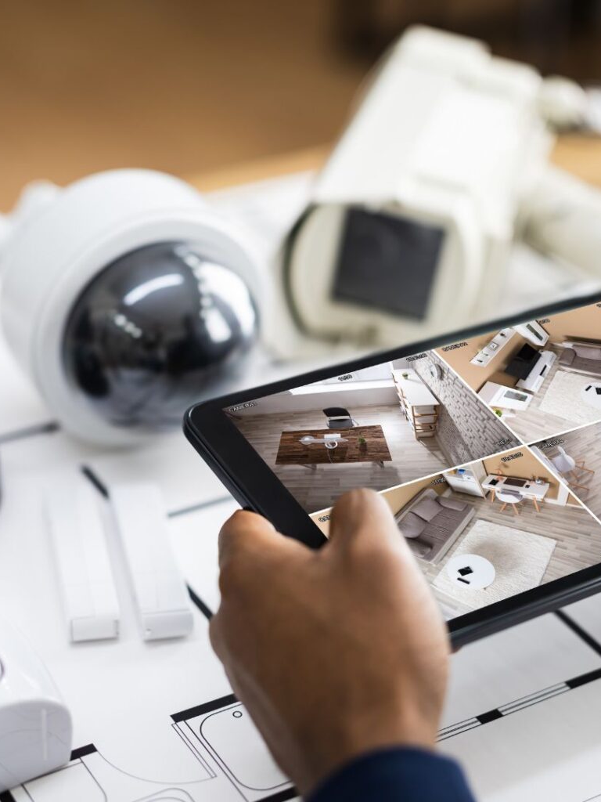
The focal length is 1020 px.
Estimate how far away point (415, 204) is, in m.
0.721
